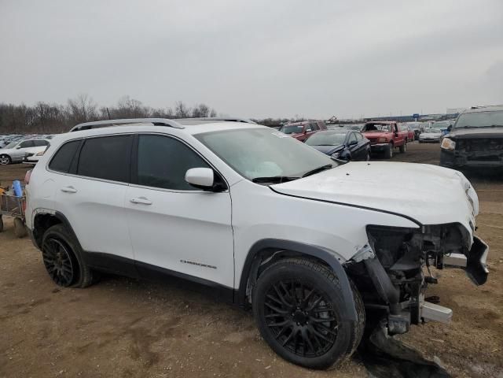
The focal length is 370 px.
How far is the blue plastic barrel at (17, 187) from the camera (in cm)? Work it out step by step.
Edge pixels: (15, 180), (19, 197)
Physical size ≈ 32.1 cm
Size in the image = sqrt((19 - 15)^2 + (197 - 180)^2) = 17 px
Depth = focal length * physical size / size in the image = 370 * 32.1 / 17 = 698.6 cm
